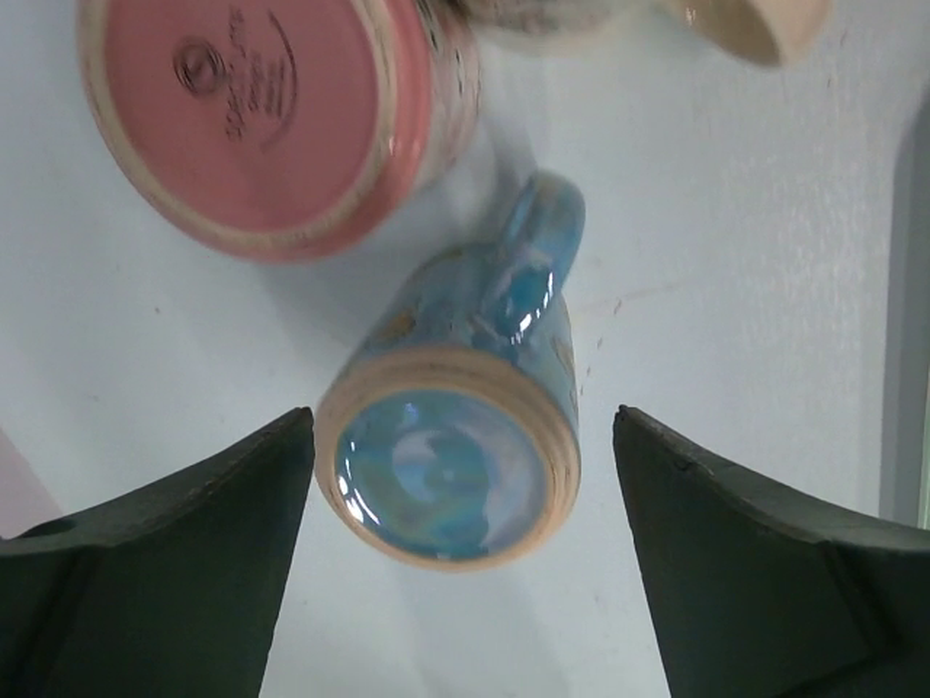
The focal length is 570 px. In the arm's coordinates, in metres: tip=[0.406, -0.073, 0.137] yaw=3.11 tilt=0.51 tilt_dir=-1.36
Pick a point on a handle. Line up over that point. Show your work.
Handle: pixel (534, 255)
Going straight down, the gripper lands at: (467, 407)
Offset right in the image: about 0.016 m
Offset up in the image: about 0.038 m
Image right, in the arm's axes = (cos(yaw), sin(yaw)) = (cos(3.11), sin(3.11)) = (-1.000, 0.032)
Image up, in the arm's axes = (-sin(yaw), cos(yaw)) = (-0.032, -1.000)
Move = offset right * image right + offset up * image up = 0.016 * (-1.000, 0.032) + 0.038 * (-0.032, -1.000) = (-0.017, -0.037) m
New position = tip + move = (0.406, -0.073) + (-0.017, -0.037) = (0.389, -0.110) m
Distance to move = sqrt((-0.017)^2 + (-0.037)^2) = 0.041 m
Lined up already (within 0.02 m)? 0.041 >= 0.02, so no
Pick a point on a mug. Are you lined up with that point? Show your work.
Mug: pixel (451, 458)
Going straight down, the gripper lands at: (467, 407)
Offset right in the image: about -0.005 m
Offset up in the image: about -0.018 m
Image right, in the arm's axes = (cos(yaw), sin(yaw)) = (cos(3.11), sin(3.11)) = (-1.000, 0.032)
Image up, in the arm's axes = (-sin(yaw), cos(yaw)) = (-0.032, -1.000)
Move = offset right * image right + offset up * image up = -0.005 * (-1.000, 0.032) + (-0.018) * (-0.032, -1.000) = (0.006, 0.018) m
New position = tip + move = (0.406, -0.073) + (0.006, 0.018) = (0.412, -0.055) m
Distance to move = sqrt(0.006^2 + 0.018^2) = 0.019 m
Lined up (within 0.02 m)? 0.019 < 0.02, so yes
